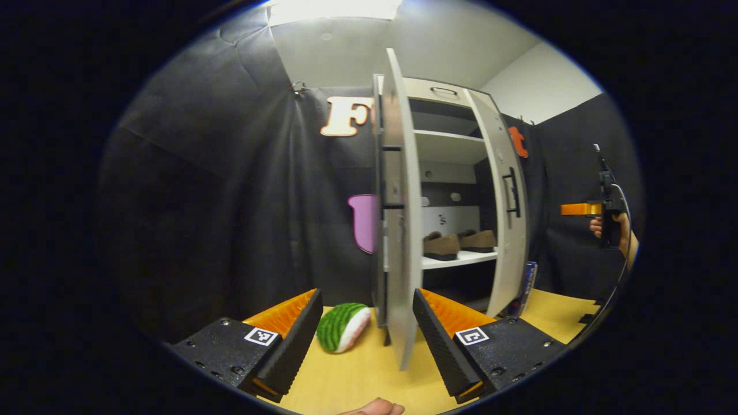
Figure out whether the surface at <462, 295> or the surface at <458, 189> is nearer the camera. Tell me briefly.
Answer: That's the surface at <462, 295>.
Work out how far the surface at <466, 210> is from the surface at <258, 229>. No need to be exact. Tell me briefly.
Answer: I'd say 831 mm.
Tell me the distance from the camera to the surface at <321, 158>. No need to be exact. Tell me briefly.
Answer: The surface at <321, 158> sits about 779 mm away.
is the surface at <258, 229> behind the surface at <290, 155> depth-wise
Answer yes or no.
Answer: No
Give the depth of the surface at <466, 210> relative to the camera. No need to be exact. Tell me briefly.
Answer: 737 mm.
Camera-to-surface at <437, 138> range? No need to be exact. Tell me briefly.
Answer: 537 mm, roughly.
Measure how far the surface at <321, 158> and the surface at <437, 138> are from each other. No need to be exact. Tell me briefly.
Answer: approx 504 mm
